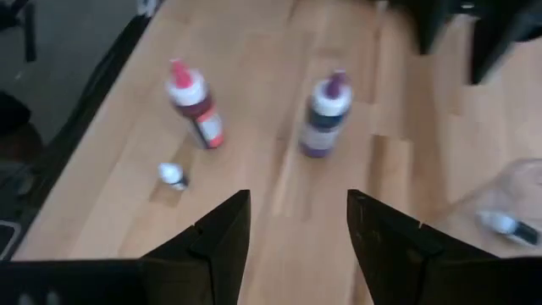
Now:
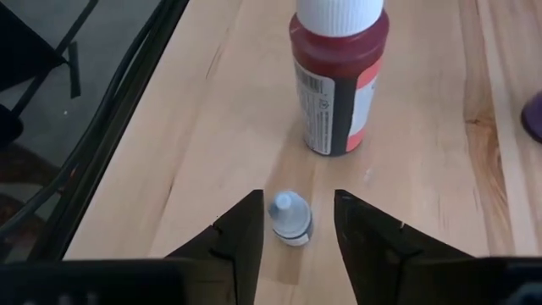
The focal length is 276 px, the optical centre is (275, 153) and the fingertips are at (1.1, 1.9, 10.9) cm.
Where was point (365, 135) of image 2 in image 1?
[225, 139]
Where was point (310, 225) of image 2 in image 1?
[185, 180]
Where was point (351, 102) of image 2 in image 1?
[201, 127]
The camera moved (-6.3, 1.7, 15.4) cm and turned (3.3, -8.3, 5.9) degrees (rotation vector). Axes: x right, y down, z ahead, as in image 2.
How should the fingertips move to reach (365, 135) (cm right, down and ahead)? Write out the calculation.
In image 1: (225, 139)
Lens distortion: small
With the camera's turn undone = (225, 139) rotated by (-3.3, 8.3, -5.9) degrees = (265, 158)
Parallax in x = 265 - 365 = -100 px
Pixels from centre = 265 - 275 = -10 px
Depth = (focal length · move right - pixels from centre · move ahead) / parallax = (276 · (-6.3) - (-10) · 15.4) / (-100) = (-1738.8 - (-154)) / (-100) = -1584.8 / (-100) = 15.8 cm
Right of the camera = (x - centre x) · depth / focal length = (365 - 275) · 15.8 / 276 = 5.2 cm
Down from the camera = (y - centre y) · depth / focal length = (135 - 153) · 15.8 / 276 = -1.0 cm
From the fingertips = (right, down, depth) - fingertips = (5.2, -1.0, 15.8) - (1.1, 1.9, 10.9) = (4.1, -2.9, 4.9) cm
Is that point where the fingertips would close? no
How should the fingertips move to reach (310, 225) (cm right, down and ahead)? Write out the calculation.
In image 1: (185, 180)
Lens distortion: small
With the camera's turn undone = (185, 180) rotated by (-3.3, 8.3, -5.9) degrees = (231, 202)
Parallax in x = 231 - 310 = -79 px
Pixels from centre = 231 - 275 = -44 px
Depth = (focal length · move right - pixels from centre · move ahead) / parallax = (276 · (-6.3) - (-44) · 15.4) / (-79) = (-1738.8 - (-677.6)) / (-79) = -1061.2 / (-79) = 13.4 cm
Right of the camera = (x - centre x) · depth / focal length = (310 - 275) · 13.4 / 276 = 1.7 cm
Down from the camera = (y - centre y) · depth / focal length = (225 - 153) · 13.4 / 276 = 3.5 cm
From the fingertips = (right, down, depth) - fingertips = (1.7, 3.5, 13.4) - (1.1, 1.9, 10.9) = (0.6, 1.6, 2.5) cm
Is that point where the fingertips would close? no
